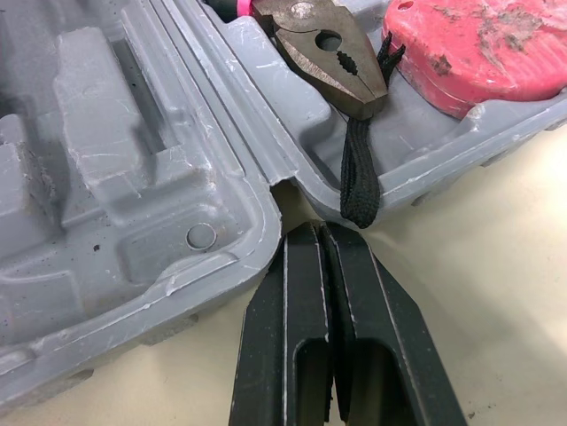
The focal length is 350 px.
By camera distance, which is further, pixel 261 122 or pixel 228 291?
pixel 261 122

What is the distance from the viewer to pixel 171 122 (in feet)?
0.34

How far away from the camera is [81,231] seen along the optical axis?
0.317 ft

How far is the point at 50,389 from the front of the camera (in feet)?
0.23

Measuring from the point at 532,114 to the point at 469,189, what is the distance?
3.1cm

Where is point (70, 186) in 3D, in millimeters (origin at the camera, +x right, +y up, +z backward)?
(-62, 8, -101)

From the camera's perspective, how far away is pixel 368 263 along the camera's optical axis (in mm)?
72

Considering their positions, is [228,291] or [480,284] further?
[480,284]

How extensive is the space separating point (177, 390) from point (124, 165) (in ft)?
0.20

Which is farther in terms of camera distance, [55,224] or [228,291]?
[55,224]

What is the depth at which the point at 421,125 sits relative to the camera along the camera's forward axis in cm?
11.1

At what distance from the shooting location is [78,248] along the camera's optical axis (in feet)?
0.31

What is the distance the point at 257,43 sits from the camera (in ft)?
0.37

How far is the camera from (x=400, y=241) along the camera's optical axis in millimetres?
108

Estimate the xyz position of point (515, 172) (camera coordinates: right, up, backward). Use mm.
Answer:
(80, 14, -119)

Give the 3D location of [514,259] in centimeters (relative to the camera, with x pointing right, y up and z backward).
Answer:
(7.3, -1.4, -10.8)

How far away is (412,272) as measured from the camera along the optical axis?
0.10 metres

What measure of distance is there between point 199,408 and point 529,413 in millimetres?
87

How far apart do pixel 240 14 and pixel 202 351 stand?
0.375 feet

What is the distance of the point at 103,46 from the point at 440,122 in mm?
114

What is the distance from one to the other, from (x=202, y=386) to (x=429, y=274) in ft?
0.24
